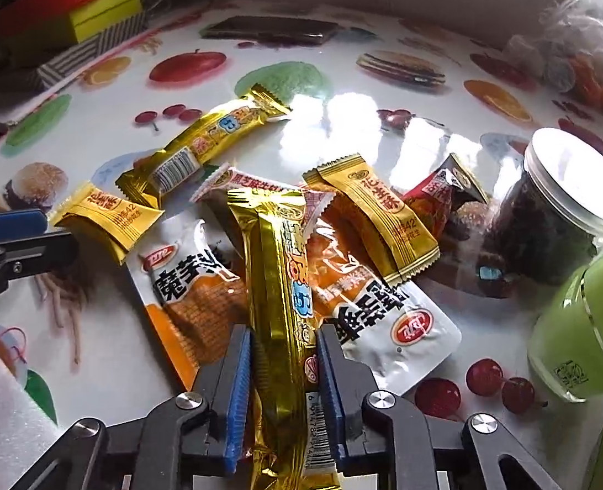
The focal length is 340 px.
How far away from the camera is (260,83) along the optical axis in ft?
0.913

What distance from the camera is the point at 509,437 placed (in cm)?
5.9

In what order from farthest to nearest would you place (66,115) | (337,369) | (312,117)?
1. (66,115)
2. (312,117)
3. (337,369)

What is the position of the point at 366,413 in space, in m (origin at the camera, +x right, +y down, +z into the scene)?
(0.016, 0.041, 0.076)

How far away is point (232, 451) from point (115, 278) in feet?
0.421

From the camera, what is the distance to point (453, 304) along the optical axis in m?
0.151

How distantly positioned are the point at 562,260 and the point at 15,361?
11.65 inches

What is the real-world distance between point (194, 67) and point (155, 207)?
0.215 m

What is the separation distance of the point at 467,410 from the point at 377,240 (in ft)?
0.287

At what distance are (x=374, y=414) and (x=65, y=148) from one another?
0.980 ft

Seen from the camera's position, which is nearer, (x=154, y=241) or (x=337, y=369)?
(x=337, y=369)

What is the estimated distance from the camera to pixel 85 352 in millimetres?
134

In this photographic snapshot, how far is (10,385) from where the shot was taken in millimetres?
115

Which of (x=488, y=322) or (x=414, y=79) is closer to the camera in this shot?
(x=488, y=322)

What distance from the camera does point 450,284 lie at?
157 millimetres

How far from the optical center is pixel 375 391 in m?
0.083

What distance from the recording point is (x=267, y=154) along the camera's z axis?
0.215m

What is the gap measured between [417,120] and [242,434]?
0.245 meters

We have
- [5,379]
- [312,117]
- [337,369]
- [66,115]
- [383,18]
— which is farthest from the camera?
[383,18]

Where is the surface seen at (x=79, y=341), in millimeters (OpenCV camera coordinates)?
(-109, 48, 138)

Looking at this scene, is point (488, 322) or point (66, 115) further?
point (66, 115)

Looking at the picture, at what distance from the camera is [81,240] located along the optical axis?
17.4 cm

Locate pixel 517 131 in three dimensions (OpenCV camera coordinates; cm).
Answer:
(19.3, -10.0, 24.6)
